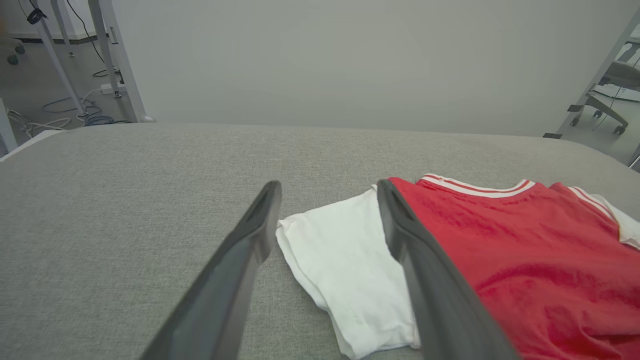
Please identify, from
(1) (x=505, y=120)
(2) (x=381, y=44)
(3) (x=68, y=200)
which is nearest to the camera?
(3) (x=68, y=200)

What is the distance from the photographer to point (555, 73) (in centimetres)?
60.2

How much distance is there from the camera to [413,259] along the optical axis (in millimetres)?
71

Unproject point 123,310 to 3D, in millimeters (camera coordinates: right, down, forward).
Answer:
(-133, 95, 161)

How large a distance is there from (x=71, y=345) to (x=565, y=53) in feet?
3.17

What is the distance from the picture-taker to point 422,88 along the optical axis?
2.029 feet

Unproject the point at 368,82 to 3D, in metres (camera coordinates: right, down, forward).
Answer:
(0.124, -0.220, 0.607)

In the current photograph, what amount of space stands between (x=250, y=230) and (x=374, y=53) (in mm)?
589

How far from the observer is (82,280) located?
0.17 meters

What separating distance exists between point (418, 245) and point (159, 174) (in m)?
0.29

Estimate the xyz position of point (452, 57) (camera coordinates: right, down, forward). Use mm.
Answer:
(319, -272, 574)

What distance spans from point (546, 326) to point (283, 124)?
62.0 centimetres

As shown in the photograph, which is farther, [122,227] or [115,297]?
[122,227]

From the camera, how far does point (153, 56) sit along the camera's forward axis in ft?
1.82

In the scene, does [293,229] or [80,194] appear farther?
[80,194]

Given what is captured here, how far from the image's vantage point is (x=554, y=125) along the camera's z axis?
0.70m

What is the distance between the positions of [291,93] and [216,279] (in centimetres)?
60.1

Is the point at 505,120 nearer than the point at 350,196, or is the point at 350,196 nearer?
the point at 350,196

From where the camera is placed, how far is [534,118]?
2.231 ft

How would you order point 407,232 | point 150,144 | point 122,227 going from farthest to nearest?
point 150,144 → point 122,227 → point 407,232

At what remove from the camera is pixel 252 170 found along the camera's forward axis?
0.29 metres

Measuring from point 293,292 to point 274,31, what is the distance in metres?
0.54

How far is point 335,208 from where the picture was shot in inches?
9.78
